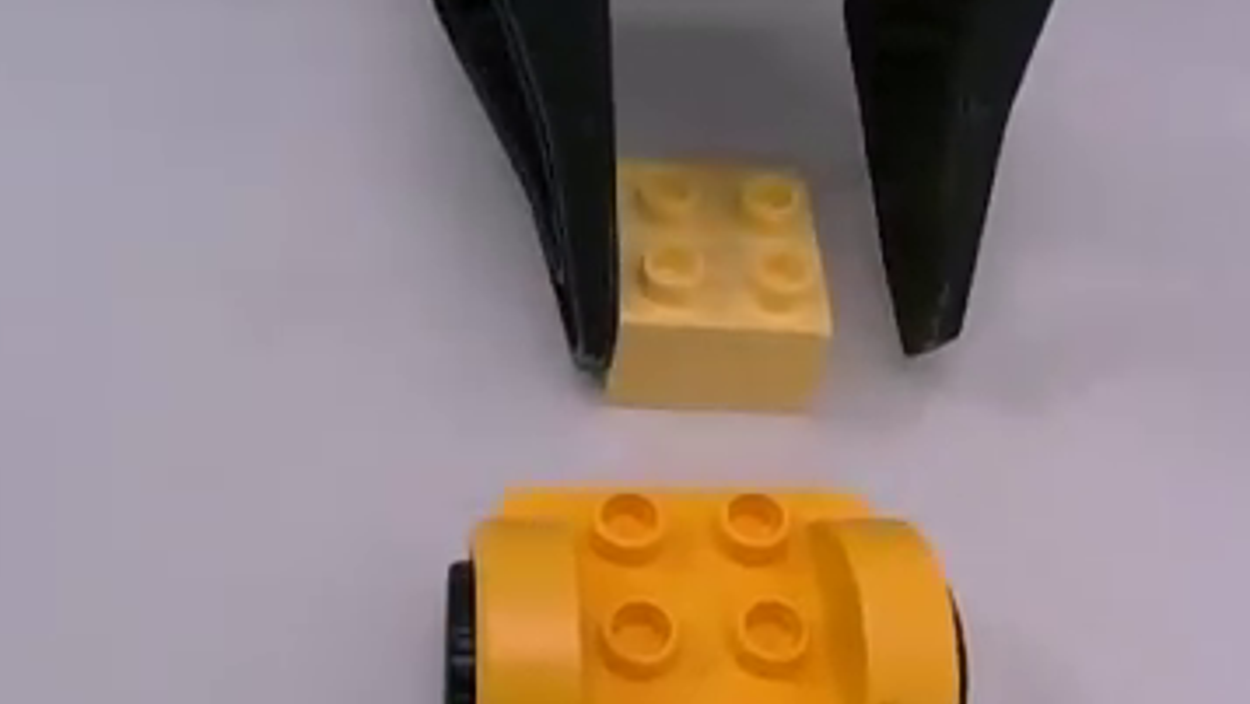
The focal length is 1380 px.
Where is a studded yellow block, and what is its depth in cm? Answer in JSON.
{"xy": [723, 306], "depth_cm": 20.4}
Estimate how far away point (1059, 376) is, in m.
0.230
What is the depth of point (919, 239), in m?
0.210
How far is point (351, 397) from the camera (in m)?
0.210
